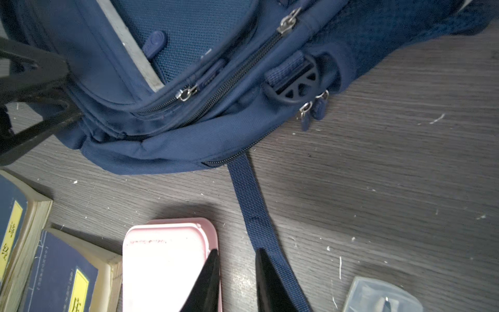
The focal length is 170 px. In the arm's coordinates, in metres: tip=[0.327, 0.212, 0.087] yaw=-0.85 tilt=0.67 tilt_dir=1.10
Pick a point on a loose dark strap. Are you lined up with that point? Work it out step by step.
Loose dark strap: at (254, 216)
Spot straight below the gripper: (264, 228)
Error right in the image: about -0.009 m
Error up in the image: about 0.009 m
Image right, in the arm's axes = (cos(yaw), sin(yaw)) = (cos(-0.85), sin(-0.85)) = (0.660, -0.751)
Image up, in the arm's axes = (-sin(yaw), cos(yaw)) = (0.751, 0.660)
Move = error right * image right + error up * image up = -0.009 * (0.660, -0.751) + 0.009 * (0.751, 0.660) = (0.001, 0.013) m
Target = tip + move = (0.327, 0.212) + (0.001, 0.013) = (0.328, 0.225) m
Distance to move = sqrt(0.001^2 + 0.013^2) = 0.013 m
Lined up (within 0.02 m)? 0.013 < 0.02, so yes
